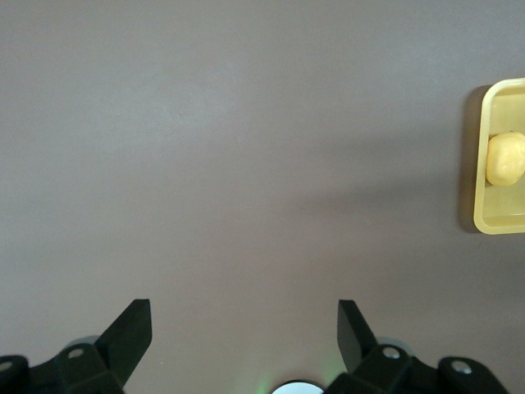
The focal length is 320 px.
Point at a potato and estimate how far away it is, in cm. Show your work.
Location: (505, 158)
Edges: (505, 133), (505, 186)
Size in pixels = 186 - 133 = 53 px
Actual size ≈ 8.8 cm
Depth = focal length × actual size / size in pixels = 320 × 8.8 / 53 = 53.1 cm
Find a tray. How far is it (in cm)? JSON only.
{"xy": [481, 165], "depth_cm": 53.8}
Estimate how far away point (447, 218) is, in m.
0.575
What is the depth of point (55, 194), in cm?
59.6
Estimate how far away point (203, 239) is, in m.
0.603
